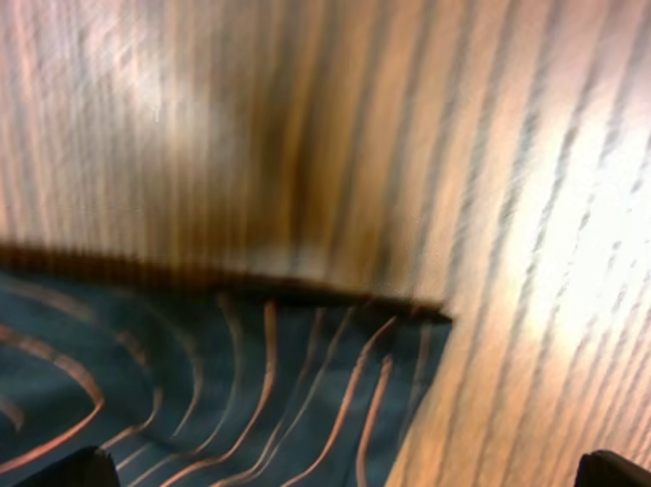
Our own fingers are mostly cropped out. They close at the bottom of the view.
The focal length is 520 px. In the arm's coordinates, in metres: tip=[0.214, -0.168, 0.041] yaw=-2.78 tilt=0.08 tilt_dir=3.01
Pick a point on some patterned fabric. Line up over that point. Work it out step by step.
Patterned fabric: pixel (244, 393)
Where the gripper would land: (332, 338)
Offset right in the picture: about -0.025 m
Offset up in the picture: about -0.018 m
Picture right, in the arm's axes = (cos(yaw), sin(yaw)) = (cos(-2.78), sin(-2.78)) = (-0.935, -0.354)
Picture up, in the arm's axes = (-sin(yaw), cos(yaw)) = (0.354, -0.935)
Move = offset right * picture right + offset up * picture up = -0.025 * (-0.935, -0.354) + (-0.018) * (0.354, -0.935) = (0.017, 0.026) m
Goal = tip + move = (0.214, -0.168) + (0.017, 0.026) = (0.231, -0.142) m
Distance to move = sqrt(0.017^2 + 0.026^2) = 0.031 m
Lined up before the move (within 0.02 m)? 0.031 >= 0.02, so no
